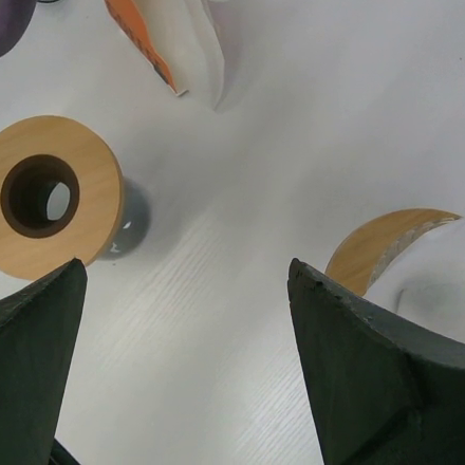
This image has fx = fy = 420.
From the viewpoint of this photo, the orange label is 39.1 cm away.
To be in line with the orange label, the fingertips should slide 6.8 cm to the left.
